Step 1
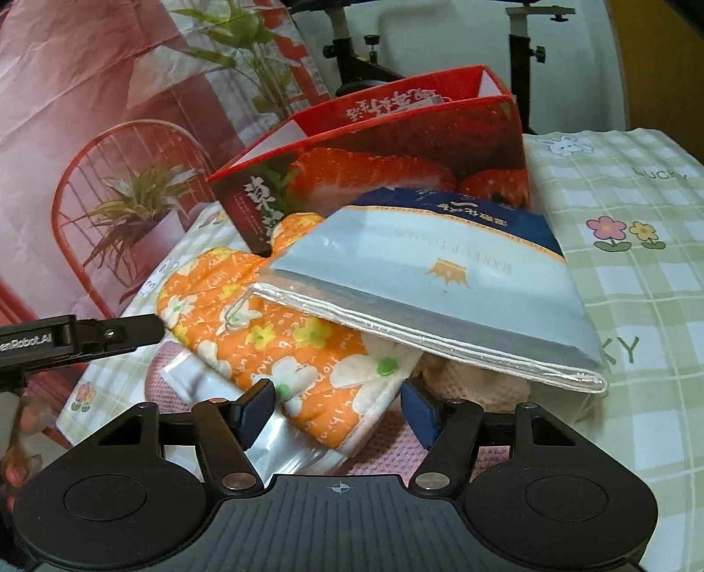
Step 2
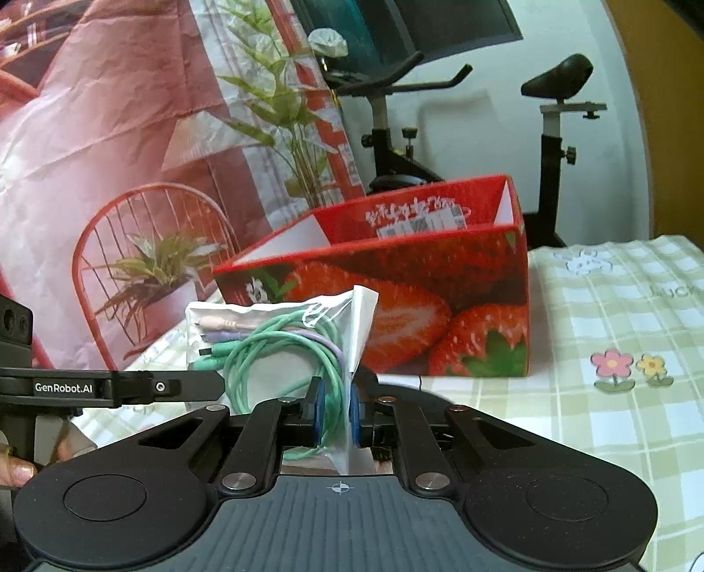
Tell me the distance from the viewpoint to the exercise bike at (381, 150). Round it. About 1.07 metres from the camera.
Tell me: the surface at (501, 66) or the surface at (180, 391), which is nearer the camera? The surface at (180, 391), by the look of it.
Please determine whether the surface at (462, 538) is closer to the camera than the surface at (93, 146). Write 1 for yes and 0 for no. 1
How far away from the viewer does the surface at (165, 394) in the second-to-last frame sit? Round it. Around 0.22 metres.
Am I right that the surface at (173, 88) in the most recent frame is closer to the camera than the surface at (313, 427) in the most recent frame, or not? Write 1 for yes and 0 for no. 0
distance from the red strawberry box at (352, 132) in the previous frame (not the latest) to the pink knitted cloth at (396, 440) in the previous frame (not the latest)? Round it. It's about 0.22 metres.
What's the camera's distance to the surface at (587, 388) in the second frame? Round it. Maybe 0.19 metres.
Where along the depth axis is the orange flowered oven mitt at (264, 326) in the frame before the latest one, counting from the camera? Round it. It's 0.17 metres away.
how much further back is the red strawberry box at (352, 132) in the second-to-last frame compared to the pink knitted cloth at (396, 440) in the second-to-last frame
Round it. I'd say 0.08 metres.
